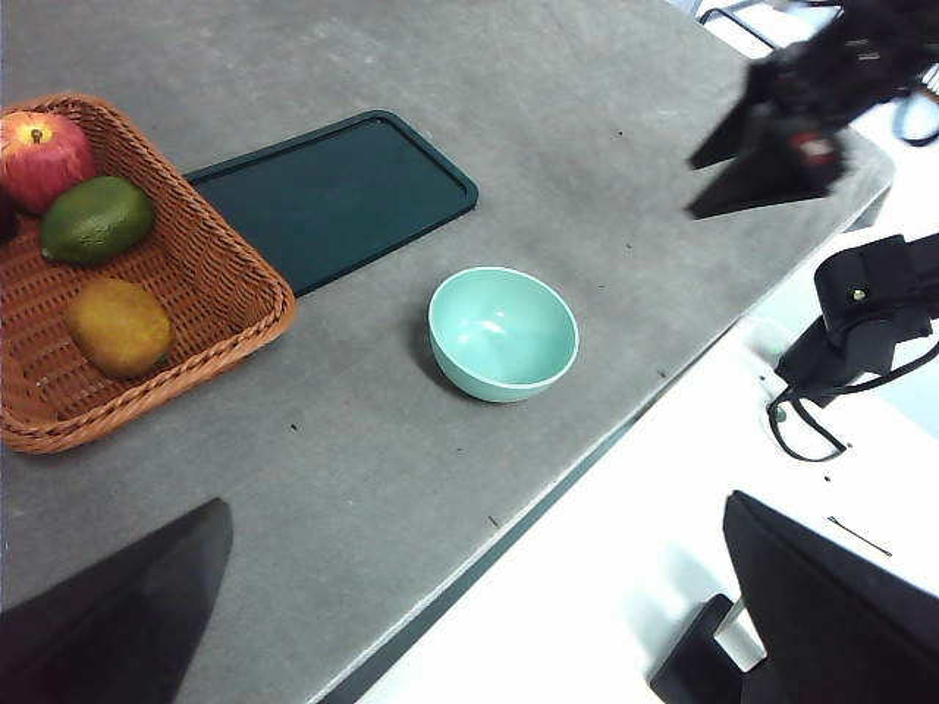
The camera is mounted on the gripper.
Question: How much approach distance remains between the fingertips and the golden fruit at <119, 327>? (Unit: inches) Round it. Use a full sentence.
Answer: The forward distance from the fingertips along the gripper's pointing direction to the golden fruit at <119, 327> is 12 inches.

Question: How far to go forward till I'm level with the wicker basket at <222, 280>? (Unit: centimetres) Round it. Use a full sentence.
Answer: The wicker basket at <222, 280> lies ahead of the gripper tips, along the gripper axis, by 38 centimetres.

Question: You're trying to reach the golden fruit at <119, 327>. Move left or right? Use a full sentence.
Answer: Measured against the claw, the golden fruit at <119, 327> lies left.

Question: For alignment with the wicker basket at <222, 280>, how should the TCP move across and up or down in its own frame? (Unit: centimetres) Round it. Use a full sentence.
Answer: In the end effector's frame, pointing the fingers straight at the wicker basket at <222, 280> calls for a shift of 19 centimetres left and 5 centimetres down.

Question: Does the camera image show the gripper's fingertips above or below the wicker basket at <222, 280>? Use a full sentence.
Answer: The gripper's fingertips appear below the wicker basket at <222, 280> in the camera image.

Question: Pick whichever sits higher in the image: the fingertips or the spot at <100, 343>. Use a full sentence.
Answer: In the image, the spot at <100, 343> appears higher than the fingertips.

